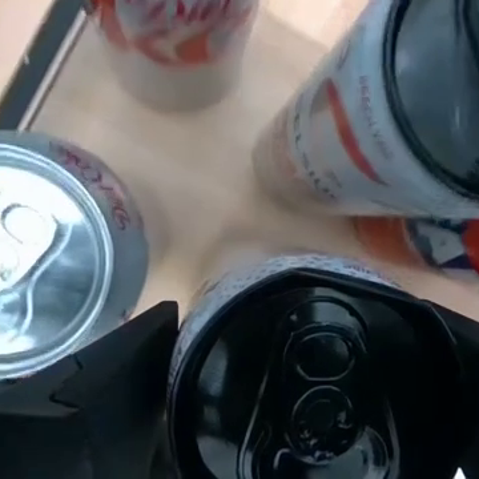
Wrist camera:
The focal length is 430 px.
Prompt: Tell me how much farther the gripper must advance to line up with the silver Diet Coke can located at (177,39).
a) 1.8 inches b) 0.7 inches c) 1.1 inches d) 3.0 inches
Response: a

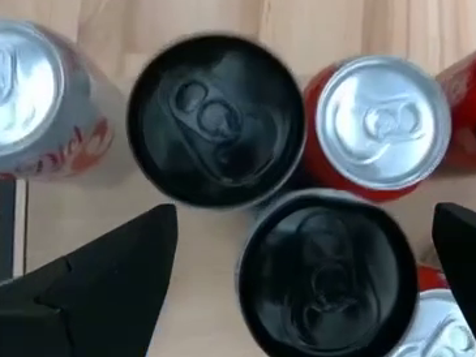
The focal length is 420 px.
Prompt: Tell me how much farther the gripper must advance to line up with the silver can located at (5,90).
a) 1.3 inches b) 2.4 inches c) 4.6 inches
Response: b

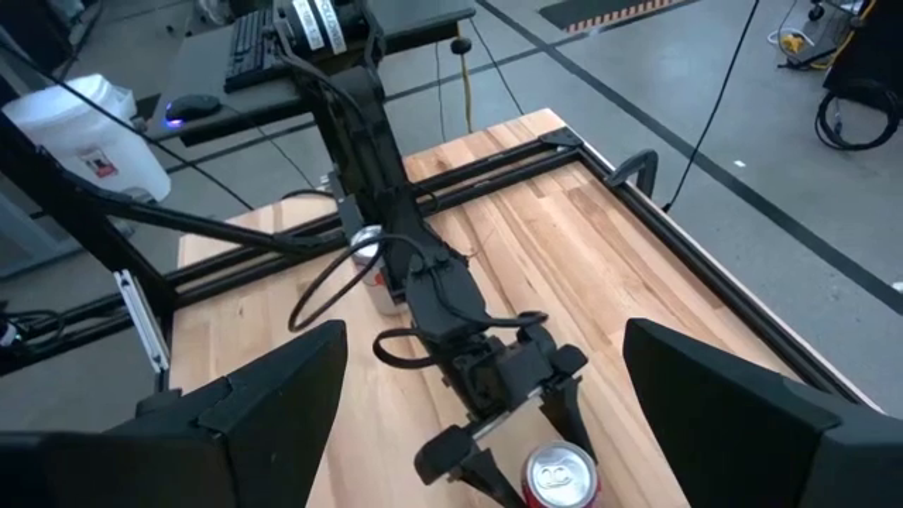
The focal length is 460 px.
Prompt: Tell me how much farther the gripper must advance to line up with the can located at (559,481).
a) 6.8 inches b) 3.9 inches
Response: a

